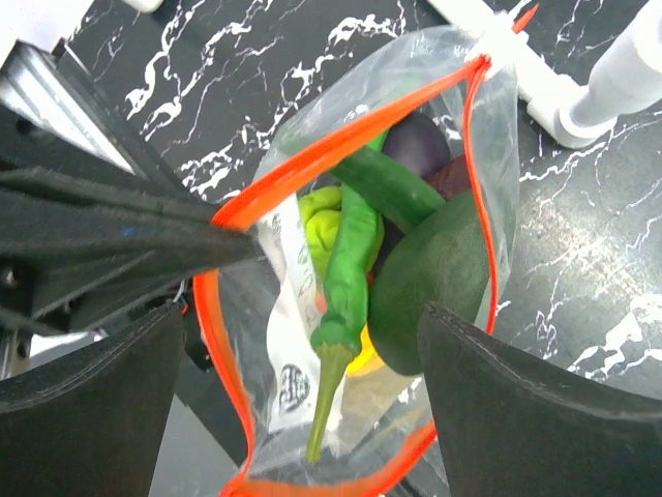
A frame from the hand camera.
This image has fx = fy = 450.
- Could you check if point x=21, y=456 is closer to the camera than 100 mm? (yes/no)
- Yes
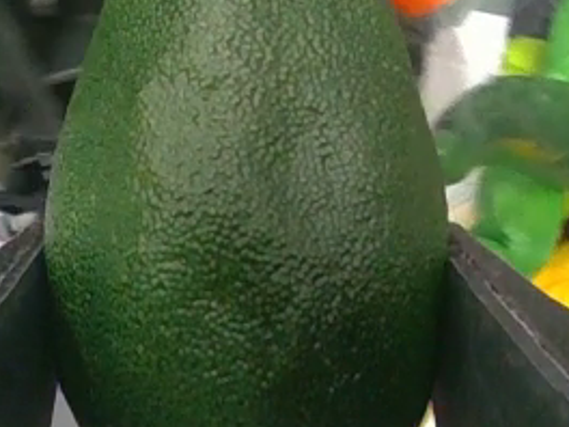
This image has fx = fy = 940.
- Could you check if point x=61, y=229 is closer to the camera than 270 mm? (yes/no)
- Yes
